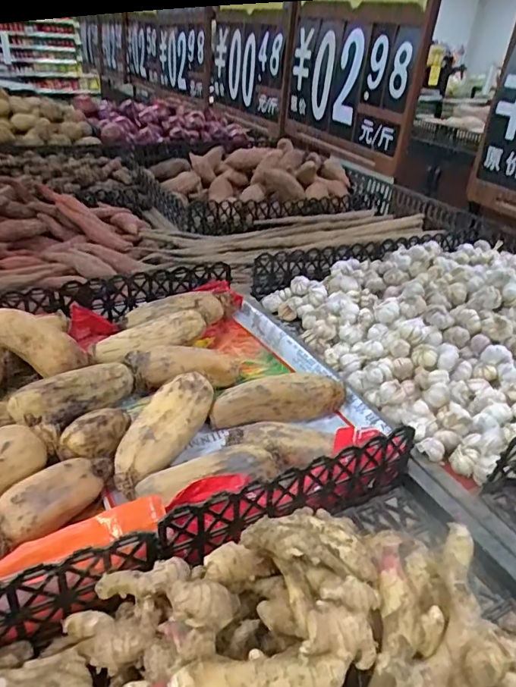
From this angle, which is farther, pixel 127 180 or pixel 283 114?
pixel 127 180

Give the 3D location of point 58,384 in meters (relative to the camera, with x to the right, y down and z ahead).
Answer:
(-0.300, 0.062, 0.774)

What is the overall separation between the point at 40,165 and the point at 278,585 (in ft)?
6.508

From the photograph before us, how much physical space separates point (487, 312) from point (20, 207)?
4.131 ft

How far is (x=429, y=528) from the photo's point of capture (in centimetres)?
68.9

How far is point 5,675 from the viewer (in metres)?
0.433

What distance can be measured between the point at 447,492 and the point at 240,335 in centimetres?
54.0

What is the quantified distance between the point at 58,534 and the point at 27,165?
191.2 centimetres

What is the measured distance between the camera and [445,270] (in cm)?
126.0

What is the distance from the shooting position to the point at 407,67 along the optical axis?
22.70 inches

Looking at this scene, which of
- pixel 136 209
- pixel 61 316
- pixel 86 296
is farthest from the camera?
pixel 136 209

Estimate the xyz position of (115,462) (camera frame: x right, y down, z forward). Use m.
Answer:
(-0.194, 0.162, 0.700)

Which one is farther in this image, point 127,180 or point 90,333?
point 127,180

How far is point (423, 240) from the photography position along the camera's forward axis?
1482 mm

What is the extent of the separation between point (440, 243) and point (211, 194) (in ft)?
3.128

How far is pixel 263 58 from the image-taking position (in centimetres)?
87.8

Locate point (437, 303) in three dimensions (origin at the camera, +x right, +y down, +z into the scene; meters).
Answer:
(0.372, -0.083, 1.065)

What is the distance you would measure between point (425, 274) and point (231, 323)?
48.1cm

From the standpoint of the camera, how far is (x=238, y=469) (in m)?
0.671

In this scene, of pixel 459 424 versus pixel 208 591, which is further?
pixel 459 424

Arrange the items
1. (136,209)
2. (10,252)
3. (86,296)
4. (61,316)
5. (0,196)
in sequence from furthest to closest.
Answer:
(136,209) > (0,196) > (10,252) > (86,296) > (61,316)

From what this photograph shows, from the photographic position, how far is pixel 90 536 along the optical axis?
546 mm

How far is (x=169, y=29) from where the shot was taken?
136.6cm
